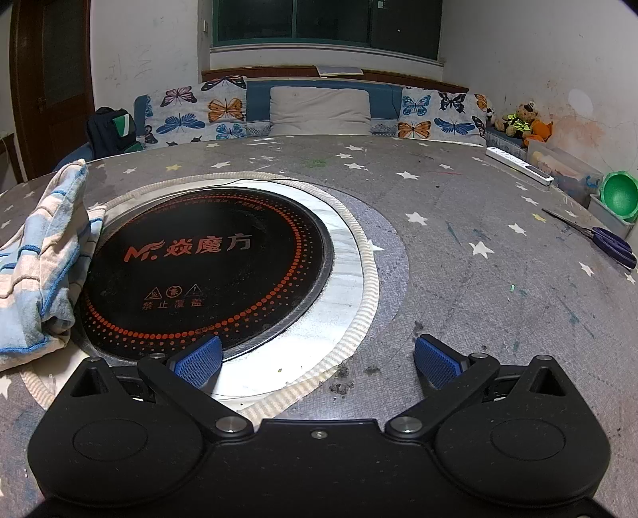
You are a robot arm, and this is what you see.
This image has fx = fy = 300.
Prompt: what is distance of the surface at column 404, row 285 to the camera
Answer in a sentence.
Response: The distance from the camera to the surface at column 404, row 285 is 0.201 metres.

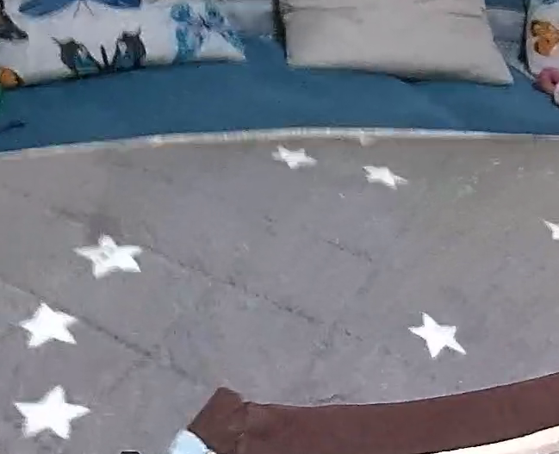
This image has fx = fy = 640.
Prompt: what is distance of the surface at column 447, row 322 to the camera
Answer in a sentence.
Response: The distance from the camera to the surface at column 447, row 322 is 0.269 metres.

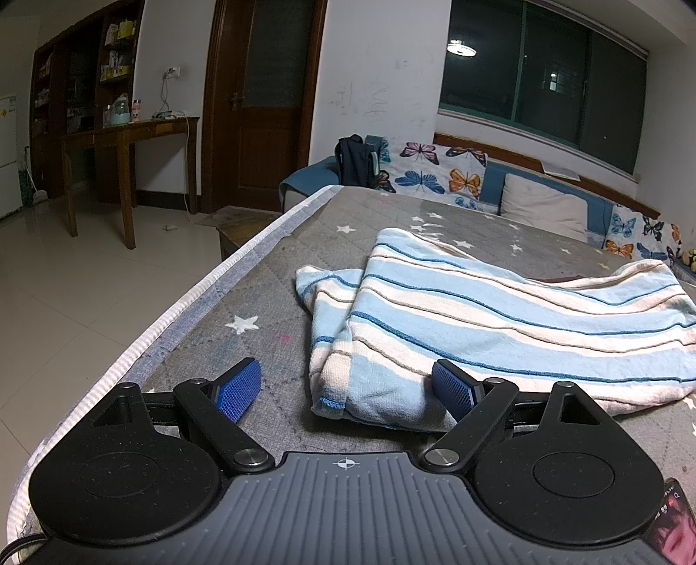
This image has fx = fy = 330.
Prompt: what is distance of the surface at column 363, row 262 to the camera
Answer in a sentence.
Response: The distance from the camera to the surface at column 363, row 262 is 0.324 metres.

